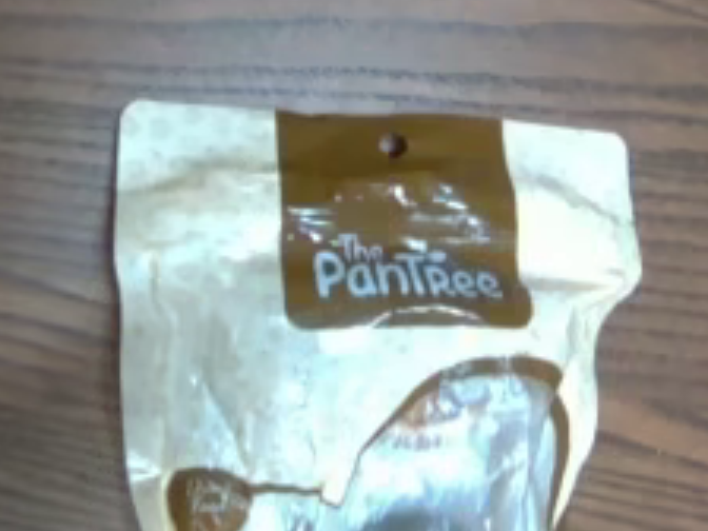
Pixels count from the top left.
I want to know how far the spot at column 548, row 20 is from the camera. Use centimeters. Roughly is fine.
It's roughly 32 cm from the lens.
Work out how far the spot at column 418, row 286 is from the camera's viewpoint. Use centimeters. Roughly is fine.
30 cm.
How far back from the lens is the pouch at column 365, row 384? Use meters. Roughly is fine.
Maybe 0.28 m.
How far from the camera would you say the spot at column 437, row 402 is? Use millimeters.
The camera is 289 mm from the spot at column 437, row 402.
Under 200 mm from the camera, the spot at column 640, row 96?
nope
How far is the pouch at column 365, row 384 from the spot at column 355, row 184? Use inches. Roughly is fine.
I get 2 in.
